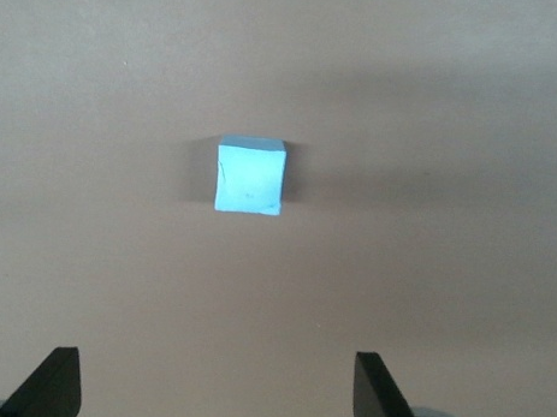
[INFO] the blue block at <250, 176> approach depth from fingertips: 0.26 m
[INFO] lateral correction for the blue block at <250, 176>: right
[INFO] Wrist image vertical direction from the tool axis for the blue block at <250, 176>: up
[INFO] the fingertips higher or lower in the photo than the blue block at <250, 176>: lower
